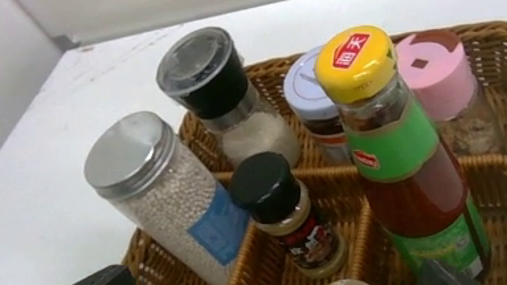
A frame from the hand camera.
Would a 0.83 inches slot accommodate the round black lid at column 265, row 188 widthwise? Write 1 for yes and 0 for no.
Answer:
0
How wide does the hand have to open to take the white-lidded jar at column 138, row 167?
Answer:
About 2.2 inches.
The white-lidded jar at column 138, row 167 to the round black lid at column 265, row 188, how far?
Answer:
About 2.9 inches.
